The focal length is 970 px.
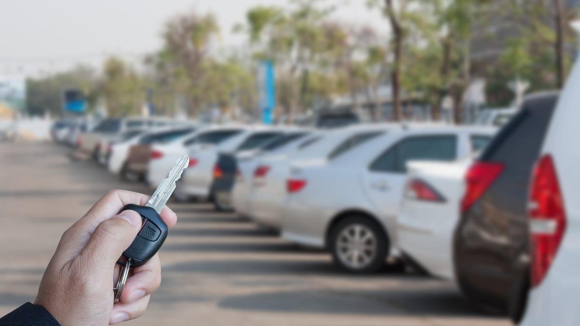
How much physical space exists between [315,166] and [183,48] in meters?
45.6

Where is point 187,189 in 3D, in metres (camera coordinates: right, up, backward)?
(-2.03, -0.52, -19.19)

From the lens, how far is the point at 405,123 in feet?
36.8

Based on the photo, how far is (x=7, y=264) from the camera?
10812 mm

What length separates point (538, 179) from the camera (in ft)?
11.8

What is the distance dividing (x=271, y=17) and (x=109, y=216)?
3849cm

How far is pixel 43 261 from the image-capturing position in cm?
1114

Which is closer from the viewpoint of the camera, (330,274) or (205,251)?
(330,274)

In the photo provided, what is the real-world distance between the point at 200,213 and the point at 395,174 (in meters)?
8.44

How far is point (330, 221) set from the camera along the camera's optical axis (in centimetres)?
1043

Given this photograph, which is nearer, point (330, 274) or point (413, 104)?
point (330, 274)

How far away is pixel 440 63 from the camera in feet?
135

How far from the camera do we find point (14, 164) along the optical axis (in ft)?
134

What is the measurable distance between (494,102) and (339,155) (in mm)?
47288

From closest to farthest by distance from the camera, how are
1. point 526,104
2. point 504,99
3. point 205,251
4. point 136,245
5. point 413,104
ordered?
point 136,245 < point 526,104 < point 205,251 < point 504,99 < point 413,104

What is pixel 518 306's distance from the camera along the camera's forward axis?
18.9ft

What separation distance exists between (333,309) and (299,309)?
10.7 inches

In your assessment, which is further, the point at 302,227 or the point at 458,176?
the point at 302,227

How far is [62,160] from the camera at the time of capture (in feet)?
143

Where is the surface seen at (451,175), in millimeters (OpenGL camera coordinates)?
(1273, -99, -7652)

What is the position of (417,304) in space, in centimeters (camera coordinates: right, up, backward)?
(107, -119, -816)

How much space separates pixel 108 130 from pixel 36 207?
745 inches

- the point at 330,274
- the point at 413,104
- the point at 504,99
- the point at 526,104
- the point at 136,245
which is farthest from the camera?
the point at 413,104
